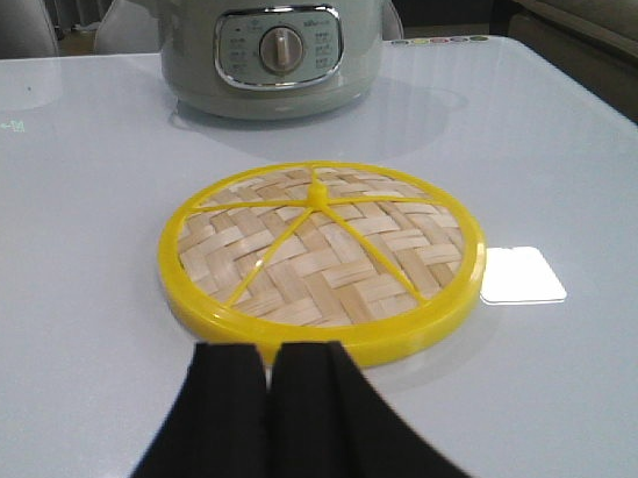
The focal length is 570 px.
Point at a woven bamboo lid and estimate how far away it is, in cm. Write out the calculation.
Location: (360, 256)
Opposite edges: (159, 255), (483, 270)
Size in pixels = √((483 - 159)² + (270 - 255)²) = 324 px
Real size ≈ 20.8 cm
Depth = focal length · real size / size in pixels = 570 · 20.8 / 324 = 36.6 cm
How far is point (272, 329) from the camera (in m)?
0.318
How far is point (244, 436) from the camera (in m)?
0.081
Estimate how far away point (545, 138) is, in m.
0.551
